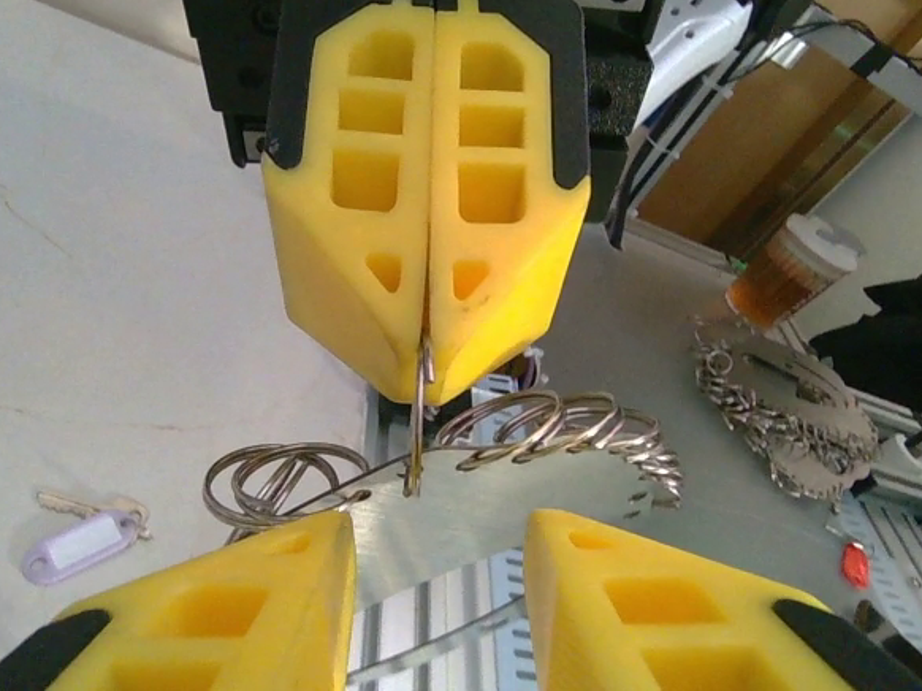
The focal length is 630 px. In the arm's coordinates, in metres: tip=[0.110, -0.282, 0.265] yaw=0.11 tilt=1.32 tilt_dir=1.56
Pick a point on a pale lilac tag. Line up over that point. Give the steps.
Pale lilac tag: at (78, 542)
Going straight down, the gripper lands: below the image
Gap right in the image ≈ -0.085 m
Gap up in the image ≈ 0.103 m
Image right, in the arm's axes = (cos(yaw), sin(yaw)) = (cos(0.11), sin(0.11)) = (0.994, 0.110)
Image up, in the arm's axes = (-sin(yaw), cos(yaw)) = (-0.110, 0.994)
Move = gap right × image right + gap up × image up = -0.085 × (0.994, 0.110) + 0.103 × (-0.110, 0.994) = (-0.096, 0.093) m
Target = tip + move = (0.110, -0.282) + (-0.096, 0.093) = (0.014, -0.189) m
Length of the move = √((-0.096)² + 0.093²) = 0.134 m
Lined up before the move (within 0.02 m)? 0.134 ≥ 0.02, so no
